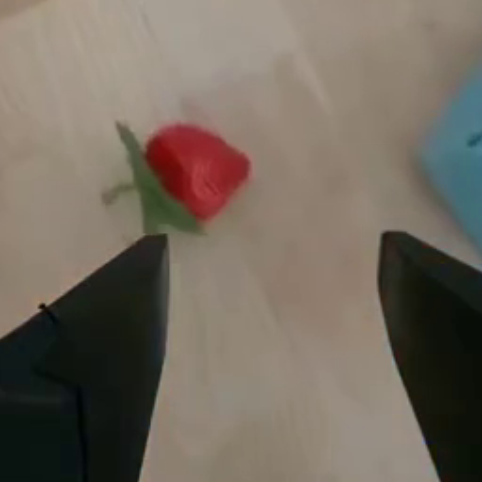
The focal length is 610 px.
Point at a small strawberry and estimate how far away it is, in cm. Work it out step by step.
Location: (192, 170)
Opposite edges: (176, 125), (176, 228)
Size in pixels = 228 - 125 = 103 px
Real size ≈ 3.4 cm
Depth = focal length · real size / size in pixels = 610 · 3.4 / 103 = 20.1 cm
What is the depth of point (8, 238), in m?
0.206
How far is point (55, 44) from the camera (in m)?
0.210
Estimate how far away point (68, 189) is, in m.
0.208
